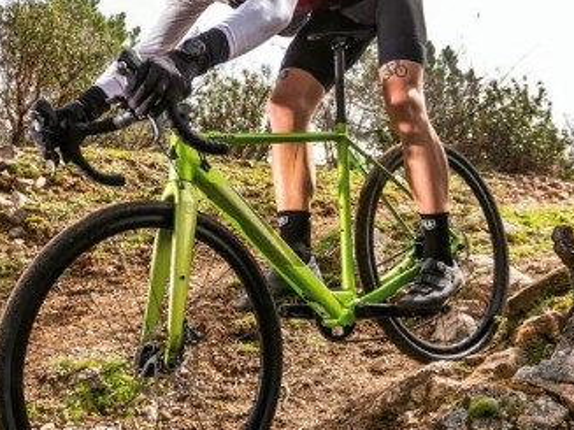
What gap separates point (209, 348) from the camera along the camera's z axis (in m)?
3.49

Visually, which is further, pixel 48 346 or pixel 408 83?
pixel 408 83

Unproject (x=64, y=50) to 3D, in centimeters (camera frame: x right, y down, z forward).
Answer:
(-210, -155, 966)

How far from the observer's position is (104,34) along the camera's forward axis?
34.4ft

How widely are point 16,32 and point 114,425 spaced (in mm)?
6612

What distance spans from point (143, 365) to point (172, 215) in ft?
1.63

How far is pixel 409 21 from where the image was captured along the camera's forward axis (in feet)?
13.9

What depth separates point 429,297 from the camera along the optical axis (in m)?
4.42

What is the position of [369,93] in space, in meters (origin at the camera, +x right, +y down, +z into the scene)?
(0.88, -1.29, 10.94)

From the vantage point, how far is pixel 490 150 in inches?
438

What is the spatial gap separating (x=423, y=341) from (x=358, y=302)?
0.87 metres

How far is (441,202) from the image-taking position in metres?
4.56

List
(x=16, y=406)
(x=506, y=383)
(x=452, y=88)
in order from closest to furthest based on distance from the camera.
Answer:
(x=16, y=406) → (x=506, y=383) → (x=452, y=88)

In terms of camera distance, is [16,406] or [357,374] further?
[357,374]

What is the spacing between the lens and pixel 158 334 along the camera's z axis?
131 inches

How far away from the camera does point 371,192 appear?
484 cm

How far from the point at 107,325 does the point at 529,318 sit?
1.94 m

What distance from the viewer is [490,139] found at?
11101 millimetres

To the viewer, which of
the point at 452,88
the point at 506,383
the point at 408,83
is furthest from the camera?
the point at 452,88

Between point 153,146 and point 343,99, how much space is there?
633 centimetres

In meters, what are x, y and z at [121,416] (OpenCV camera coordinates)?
(-0.57, 0.70, 3.59)

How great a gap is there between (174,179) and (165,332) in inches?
19.5
